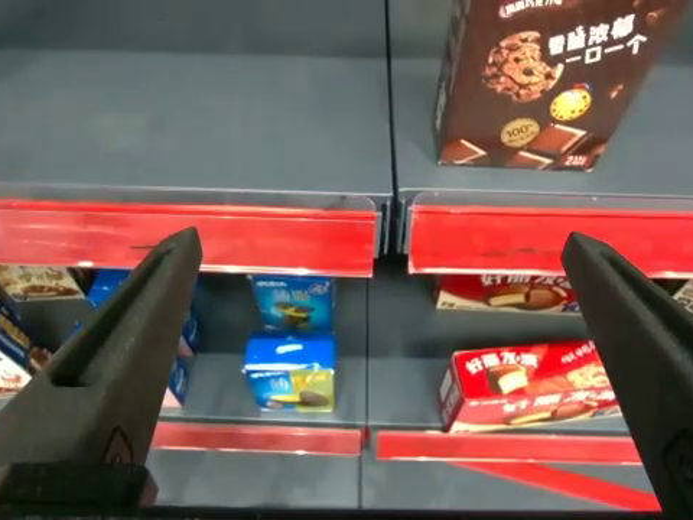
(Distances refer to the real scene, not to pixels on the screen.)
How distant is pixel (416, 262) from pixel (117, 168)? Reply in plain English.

It's about 18.8 cm.

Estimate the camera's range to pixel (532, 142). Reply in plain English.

25.7 cm from the camera.

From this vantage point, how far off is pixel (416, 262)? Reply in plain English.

Roughly 27.2 cm.

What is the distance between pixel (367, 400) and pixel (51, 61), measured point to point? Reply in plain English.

Just about 49.7 cm.

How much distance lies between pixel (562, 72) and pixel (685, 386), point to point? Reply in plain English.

Roughly 18.9 cm in a straight line.

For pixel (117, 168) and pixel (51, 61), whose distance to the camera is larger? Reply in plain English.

Pixel (51, 61) lies farther out.

